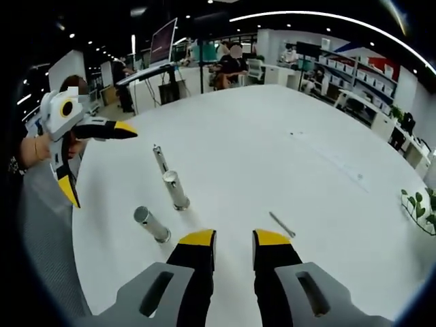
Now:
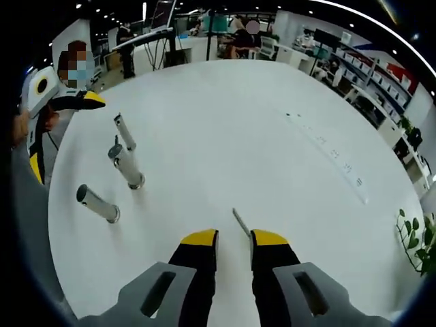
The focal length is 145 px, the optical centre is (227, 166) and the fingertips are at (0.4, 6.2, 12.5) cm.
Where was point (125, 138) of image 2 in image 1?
[163, 167]
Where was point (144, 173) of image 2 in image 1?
[187, 196]
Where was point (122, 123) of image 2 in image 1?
[161, 154]
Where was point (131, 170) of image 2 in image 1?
[181, 193]
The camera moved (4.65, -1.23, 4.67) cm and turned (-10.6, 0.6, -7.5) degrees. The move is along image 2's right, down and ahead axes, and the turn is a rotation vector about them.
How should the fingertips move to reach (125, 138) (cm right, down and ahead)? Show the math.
In image 1: (163, 167)
Lens distortion: too large to triangulate
Depth by eye ≈ 18.2 cm
Right of the camera ≈ -15.9 cm
Down from the camera ≈ -4.3 cm
Offset = (right, down, depth) − fingertips = (-15.9, -4.3, 18.2) − (0.4, 6.2, 12.5) = (-16.3, -10.5, 5.7) cm
Is that point where the fingertips would close? no
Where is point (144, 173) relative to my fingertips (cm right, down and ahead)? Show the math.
In image 1: (187, 196)
Lens distortion: too large to triangulate
Depth by eye ≈ 17.5 cm
Right of the camera ≈ -11.4 cm
Down from the camera ≈ 1.0 cm
Offset = (right, down, depth) − fingertips = (-11.4, 1.0, 17.5) − (0.4, 6.2, 12.5) = (-11.8, -5.2, 5.0) cm
Is that point where the fingertips would close? no
